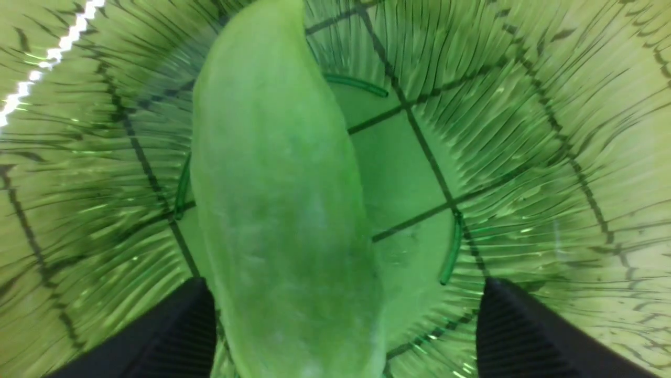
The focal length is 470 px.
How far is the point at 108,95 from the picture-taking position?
169 mm

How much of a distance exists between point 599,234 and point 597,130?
3.7cm

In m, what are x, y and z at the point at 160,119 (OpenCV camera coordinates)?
(-0.064, -0.027, 0.171)

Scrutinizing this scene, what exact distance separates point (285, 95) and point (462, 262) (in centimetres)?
8.7

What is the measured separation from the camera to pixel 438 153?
6.83 inches

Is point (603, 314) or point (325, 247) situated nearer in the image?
point (325, 247)

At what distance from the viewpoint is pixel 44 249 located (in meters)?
0.165

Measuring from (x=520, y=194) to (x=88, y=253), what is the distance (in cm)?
15.6

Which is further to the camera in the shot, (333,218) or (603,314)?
(603,314)

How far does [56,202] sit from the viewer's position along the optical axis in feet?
0.546

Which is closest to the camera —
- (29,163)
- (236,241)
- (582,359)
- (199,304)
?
(582,359)

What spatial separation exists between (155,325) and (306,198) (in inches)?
2.43

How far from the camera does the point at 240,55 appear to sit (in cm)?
13.9

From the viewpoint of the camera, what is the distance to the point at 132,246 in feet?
0.555

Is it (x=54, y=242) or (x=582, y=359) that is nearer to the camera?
(x=582, y=359)

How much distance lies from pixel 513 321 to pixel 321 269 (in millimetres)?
63

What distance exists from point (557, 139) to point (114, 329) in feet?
0.562

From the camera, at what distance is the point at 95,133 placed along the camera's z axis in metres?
0.169

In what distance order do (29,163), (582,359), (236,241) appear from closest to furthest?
(582,359) < (236,241) < (29,163)

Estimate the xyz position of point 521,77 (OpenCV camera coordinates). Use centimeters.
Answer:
(6.6, -4.2, 17.2)

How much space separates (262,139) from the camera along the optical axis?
13.7 cm

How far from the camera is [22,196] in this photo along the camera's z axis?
0.162m

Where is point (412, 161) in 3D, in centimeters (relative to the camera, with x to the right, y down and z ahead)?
(2.7, -1.2, 17.3)
